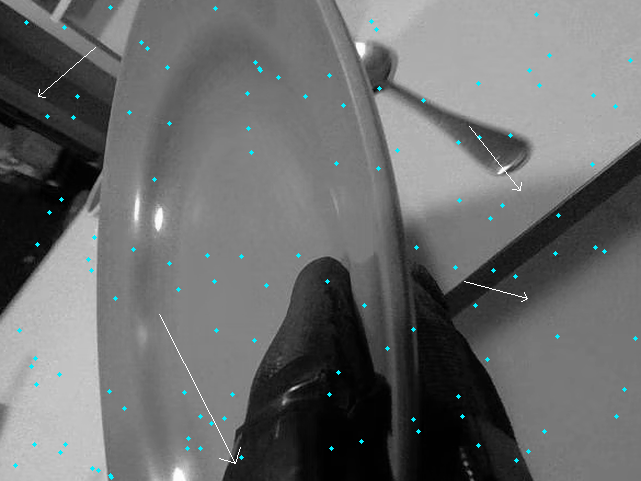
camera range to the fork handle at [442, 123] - 221 millimeters
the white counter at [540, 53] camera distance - 192 millimeters
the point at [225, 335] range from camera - 162 millimeters
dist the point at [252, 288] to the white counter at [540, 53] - 161 millimeters
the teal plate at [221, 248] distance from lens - 165 millimeters
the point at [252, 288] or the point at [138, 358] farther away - The point at [138, 358]
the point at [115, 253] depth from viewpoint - 215 millimeters
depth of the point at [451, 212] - 195 millimeters
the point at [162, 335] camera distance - 206 millimeters
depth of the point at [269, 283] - 134 millimeters
